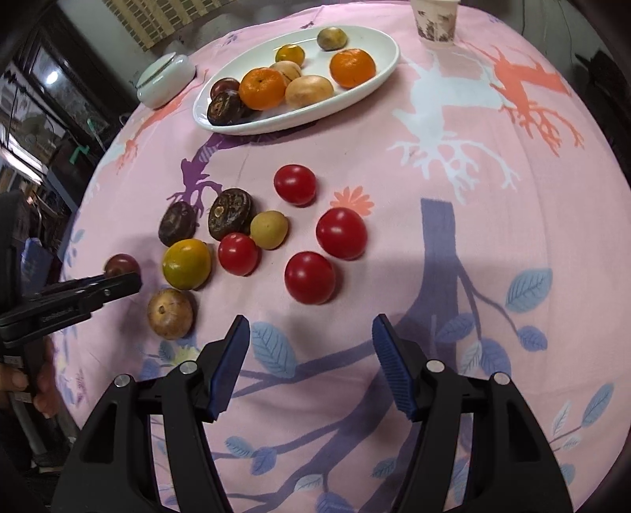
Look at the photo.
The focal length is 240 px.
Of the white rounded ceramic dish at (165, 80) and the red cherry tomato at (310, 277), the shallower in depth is the red cherry tomato.
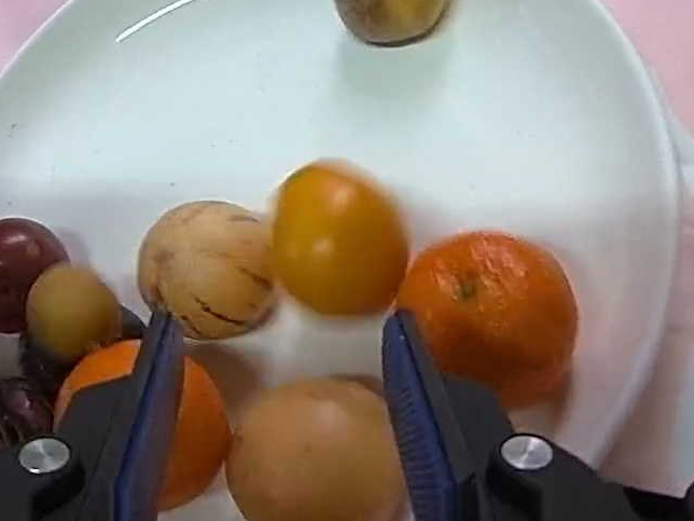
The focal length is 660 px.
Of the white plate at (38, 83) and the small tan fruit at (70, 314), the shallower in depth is the small tan fruit.
